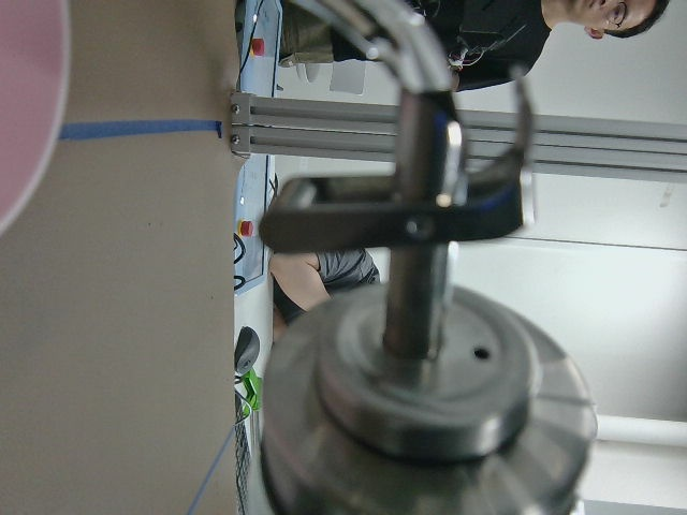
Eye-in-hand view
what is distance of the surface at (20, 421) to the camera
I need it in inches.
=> 10.3 inches
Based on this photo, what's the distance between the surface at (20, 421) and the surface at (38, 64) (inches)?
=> 8.9 inches
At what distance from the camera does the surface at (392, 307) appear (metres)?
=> 0.132 metres
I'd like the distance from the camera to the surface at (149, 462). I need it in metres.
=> 0.423 metres
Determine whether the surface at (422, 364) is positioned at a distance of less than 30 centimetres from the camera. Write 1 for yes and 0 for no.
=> 1
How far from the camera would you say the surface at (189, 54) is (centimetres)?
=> 43.8 centimetres
